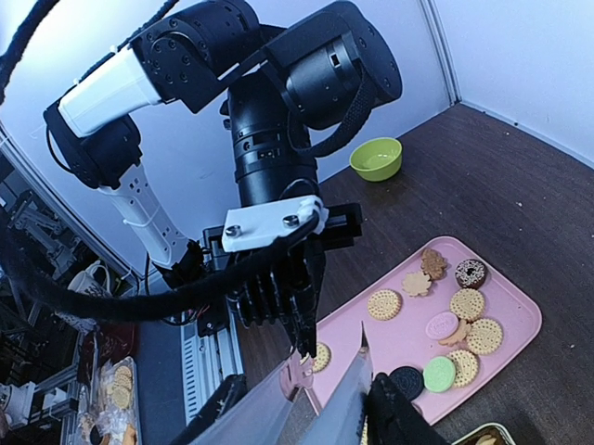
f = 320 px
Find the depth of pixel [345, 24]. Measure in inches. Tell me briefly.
The camera sees pixel [345, 24] at a depth of 5.6 in.
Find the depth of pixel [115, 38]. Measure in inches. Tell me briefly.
The camera sees pixel [115, 38] at a depth of 19.0 in.
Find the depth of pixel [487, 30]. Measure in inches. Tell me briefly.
The camera sees pixel [487, 30] at a depth of 19.5 in.
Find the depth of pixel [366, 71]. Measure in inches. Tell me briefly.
The camera sees pixel [366, 71] at a depth of 5.9 in.
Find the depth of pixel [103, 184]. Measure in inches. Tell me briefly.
The camera sees pixel [103, 184] at a depth of 13.4 in.
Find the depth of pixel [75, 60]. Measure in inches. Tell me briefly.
The camera sees pixel [75, 60] at a depth of 18.7 in.
